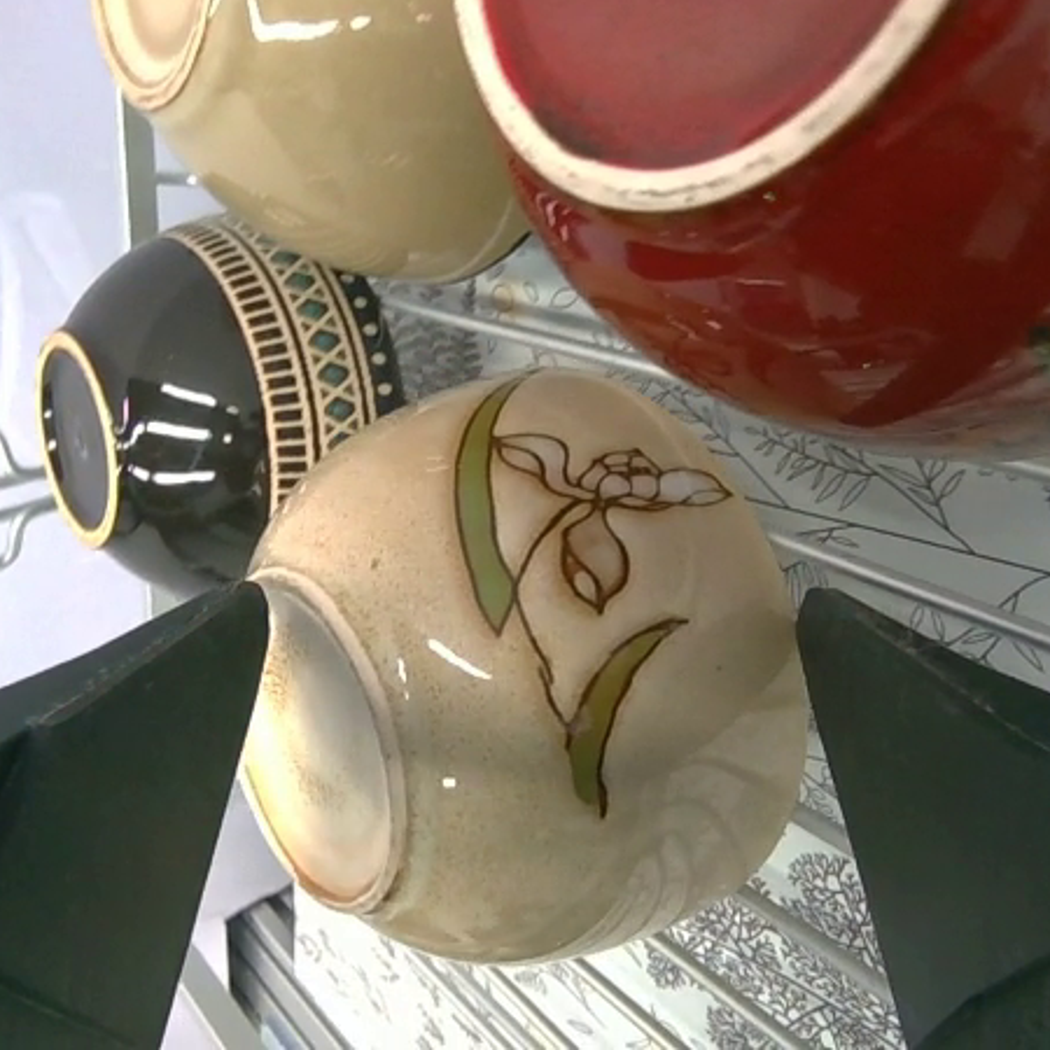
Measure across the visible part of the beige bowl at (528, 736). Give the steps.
Real span ≈ 9.0 cm
Edges: (460, 389), (565, 956)
Apparent span = √((565 − 460)² + (956 − 389)²) = 577 px
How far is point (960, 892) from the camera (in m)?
0.10
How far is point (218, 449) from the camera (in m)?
0.20
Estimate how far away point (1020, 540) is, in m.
0.17
